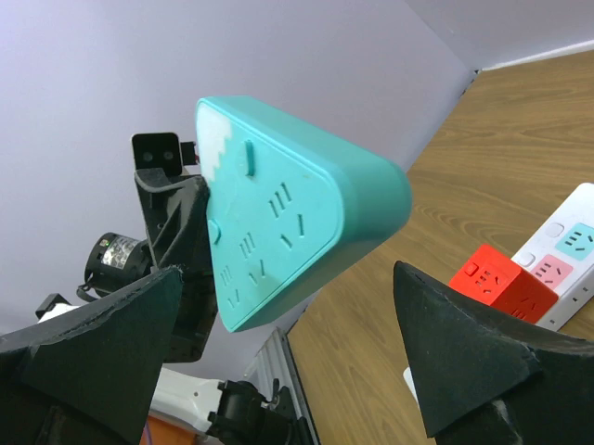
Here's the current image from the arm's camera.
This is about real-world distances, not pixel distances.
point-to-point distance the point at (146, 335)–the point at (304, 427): 55.4 cm
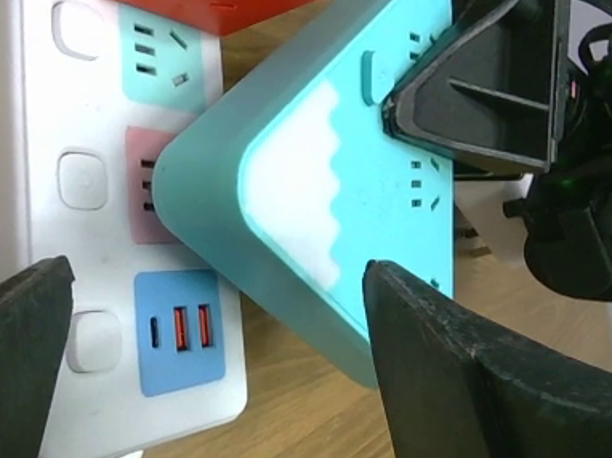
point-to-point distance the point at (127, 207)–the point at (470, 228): 31.6 cm
